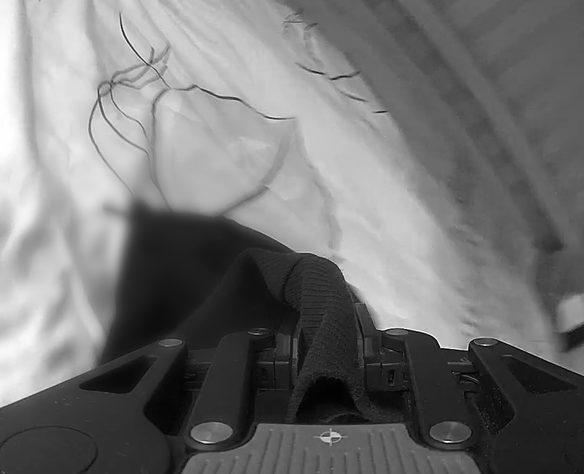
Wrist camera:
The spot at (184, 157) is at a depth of 12.5 inches.
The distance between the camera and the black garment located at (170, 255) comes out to 9.6 inches.
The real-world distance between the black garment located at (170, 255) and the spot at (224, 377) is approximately 6.9 inches.
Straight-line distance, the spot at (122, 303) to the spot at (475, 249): 30.4 inches.
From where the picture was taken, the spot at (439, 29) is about 36.4 inches away.
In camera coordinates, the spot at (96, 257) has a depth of 8.7 inches.
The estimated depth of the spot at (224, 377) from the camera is 3.2 inches.
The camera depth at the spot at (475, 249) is 31.7 inches.
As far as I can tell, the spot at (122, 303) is 8.1 inches from the camera.
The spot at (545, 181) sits 41.5 inches from the camera.
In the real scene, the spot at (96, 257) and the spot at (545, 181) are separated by 48.5 inches, point to point.
